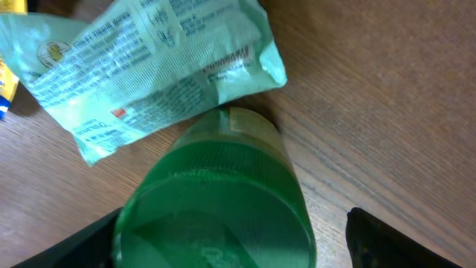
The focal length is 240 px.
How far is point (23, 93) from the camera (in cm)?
15.0
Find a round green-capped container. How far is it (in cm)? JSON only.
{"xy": [213, 215], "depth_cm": 7.0}
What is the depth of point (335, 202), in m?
0.163
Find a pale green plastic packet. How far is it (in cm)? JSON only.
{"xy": [169, 56], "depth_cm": 9.7}
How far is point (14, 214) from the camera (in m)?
0.181
